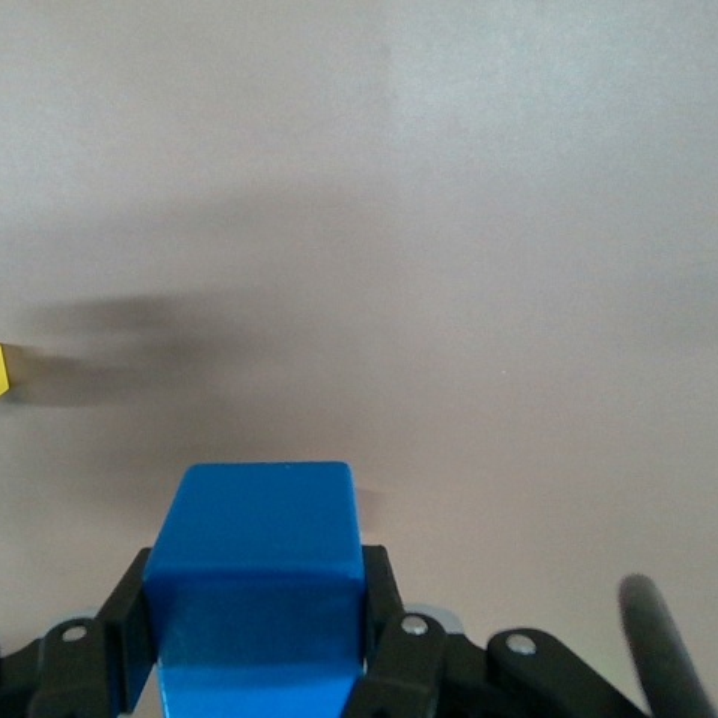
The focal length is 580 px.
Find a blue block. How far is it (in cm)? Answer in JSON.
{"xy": [255, 575], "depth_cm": 12.9}
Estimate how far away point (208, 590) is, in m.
0.129
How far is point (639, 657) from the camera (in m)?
0.148
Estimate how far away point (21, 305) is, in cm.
55.0
